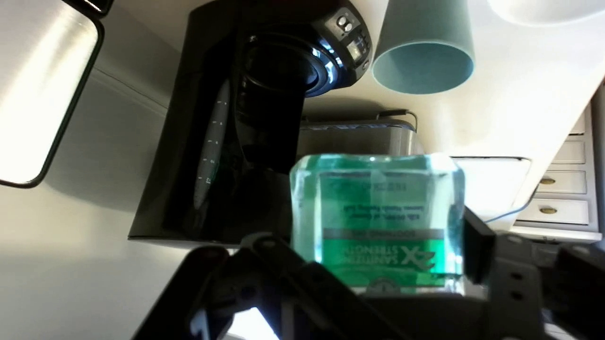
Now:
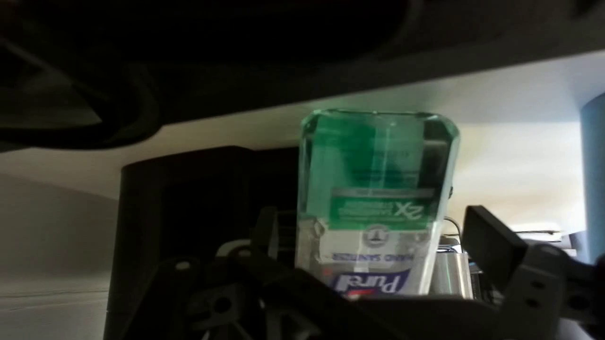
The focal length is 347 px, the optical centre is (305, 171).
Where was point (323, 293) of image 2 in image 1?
on the gripper
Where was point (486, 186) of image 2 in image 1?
hidden
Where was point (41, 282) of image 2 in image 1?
[141, 85]
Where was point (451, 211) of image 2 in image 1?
[409, 103]
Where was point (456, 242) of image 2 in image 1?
[410, 126]
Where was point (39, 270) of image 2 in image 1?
[140, 77]
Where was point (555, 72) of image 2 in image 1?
out of view
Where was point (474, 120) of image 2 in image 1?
out of view
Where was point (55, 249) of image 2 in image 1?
[149, 69]
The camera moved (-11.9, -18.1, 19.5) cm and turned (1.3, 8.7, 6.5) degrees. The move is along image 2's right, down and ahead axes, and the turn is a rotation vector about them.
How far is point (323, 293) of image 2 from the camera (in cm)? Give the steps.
Match in image 1: it moves with the camera, so can't triangulate
Estimated depth ~ 8.8 cm
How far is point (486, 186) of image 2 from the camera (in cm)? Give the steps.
Match in image 1: hidden, so can't triangulate
Estimated depth ~ 33.1 cm
